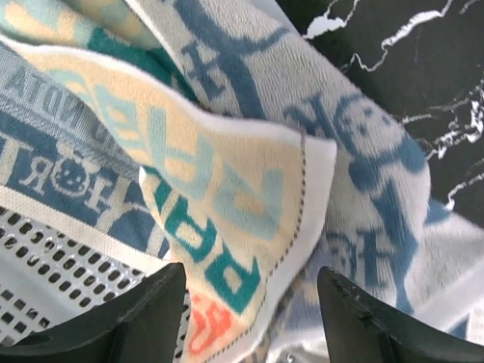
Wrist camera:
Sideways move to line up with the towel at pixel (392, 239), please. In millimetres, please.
right: 57 millimetres

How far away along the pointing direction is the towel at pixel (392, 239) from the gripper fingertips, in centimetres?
1.3 centimetres

